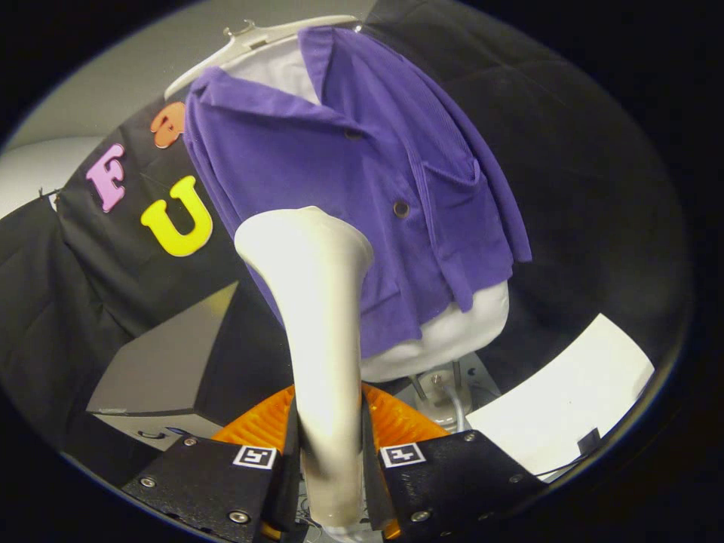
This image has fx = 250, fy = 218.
Depth reading at the spot at pixel (493,162)? Reply in plain English.
Answer: Approximately 11.2 in.
For this image, determine the depth of the spot at pixel (148,233). Reply in plain English.
Answer: About 27.8 in from the camera.
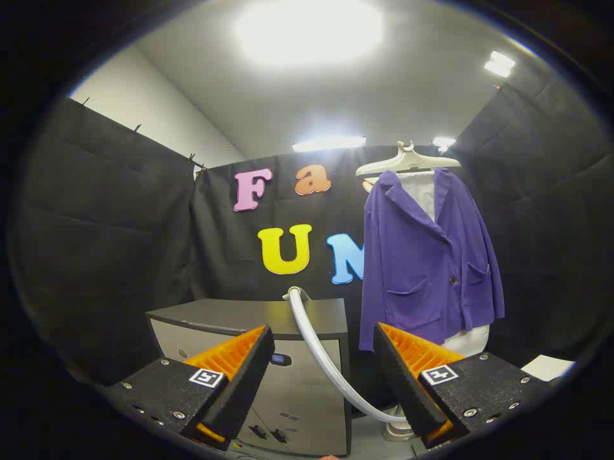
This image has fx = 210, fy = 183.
Depth reading at the spot at pixel (240,111)? Reply in plain English.
Answer: Approximately 78.3 in.
For this image, determine the depth of the spot at pixel (224,222). Reply in plain English.
Answer: About 47.4 in from the camera.
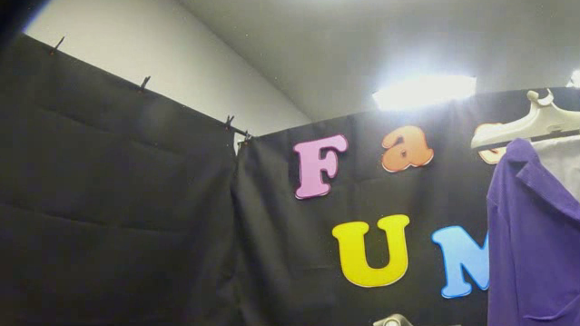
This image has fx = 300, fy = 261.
Depth reading at the spot at pixel (366,71)? Reply in plain English.
Answer: Approximately 106.2 in.
For this image, determine the depth of the spot at pixel (497,14). Reply in plain English.
Answer: About 69.6 in from the camera.
